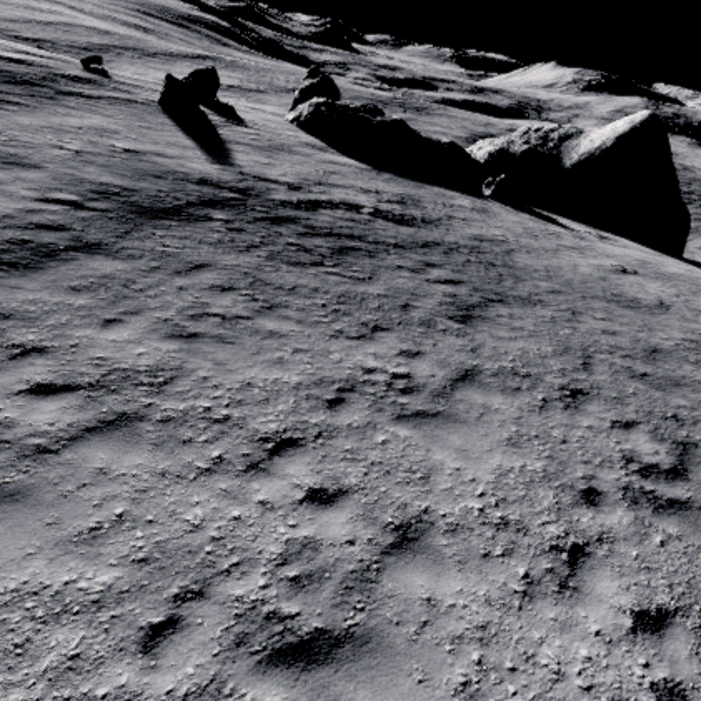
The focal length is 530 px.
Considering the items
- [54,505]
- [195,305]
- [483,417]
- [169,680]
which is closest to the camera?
[169,680]

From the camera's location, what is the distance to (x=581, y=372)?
1070cm

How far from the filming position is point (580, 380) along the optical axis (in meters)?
10.4

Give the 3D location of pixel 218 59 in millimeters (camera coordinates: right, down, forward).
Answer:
(-18992, -43123, 80931)

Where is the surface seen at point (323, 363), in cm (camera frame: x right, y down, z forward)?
(-42, 23, 950)

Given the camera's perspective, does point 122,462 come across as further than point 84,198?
No

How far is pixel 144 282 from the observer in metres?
10.9

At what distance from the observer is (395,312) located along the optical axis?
11.6 m

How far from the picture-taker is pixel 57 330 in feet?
29.9

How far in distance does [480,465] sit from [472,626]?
2.62 metres

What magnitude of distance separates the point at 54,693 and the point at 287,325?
6.72 m

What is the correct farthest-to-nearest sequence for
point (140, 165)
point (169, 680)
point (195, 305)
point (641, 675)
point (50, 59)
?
point (50, 59)
point (140, 165)
point (195, 305)
point (641, 675)
point (169, 680)

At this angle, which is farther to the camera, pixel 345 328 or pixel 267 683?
pixel 345 328

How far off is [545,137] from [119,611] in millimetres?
32354

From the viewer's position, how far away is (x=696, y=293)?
56.1ft

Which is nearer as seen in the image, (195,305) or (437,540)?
(437,540)

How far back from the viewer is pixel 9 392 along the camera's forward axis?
768 centimetres

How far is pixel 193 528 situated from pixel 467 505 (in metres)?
3.40

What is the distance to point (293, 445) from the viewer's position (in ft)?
24.9

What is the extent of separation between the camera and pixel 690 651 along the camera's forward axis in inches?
220

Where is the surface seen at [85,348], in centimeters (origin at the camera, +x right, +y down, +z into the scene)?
(-403, -3, 879)

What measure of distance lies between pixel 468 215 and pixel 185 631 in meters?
17.0

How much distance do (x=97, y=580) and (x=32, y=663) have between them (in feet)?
2.70
